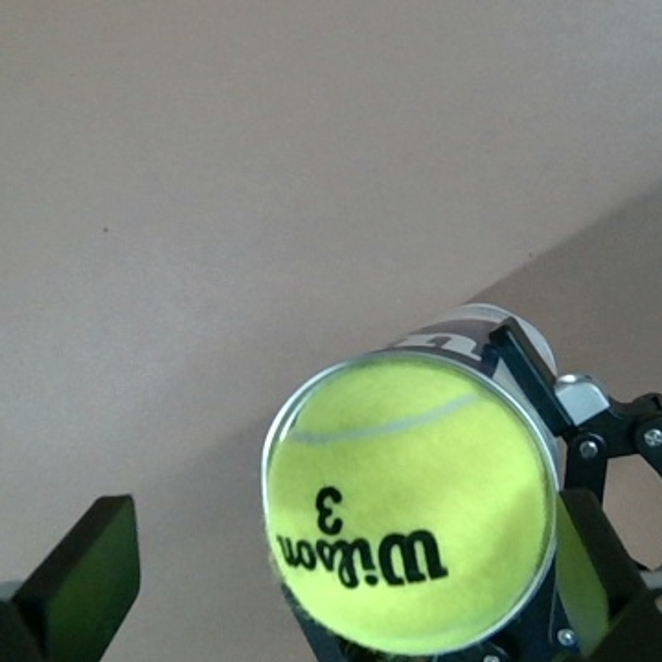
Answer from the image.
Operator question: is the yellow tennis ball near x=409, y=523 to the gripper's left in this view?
No.
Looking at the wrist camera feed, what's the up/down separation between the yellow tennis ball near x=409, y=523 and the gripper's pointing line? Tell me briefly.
Looks like 0.2 inches down.
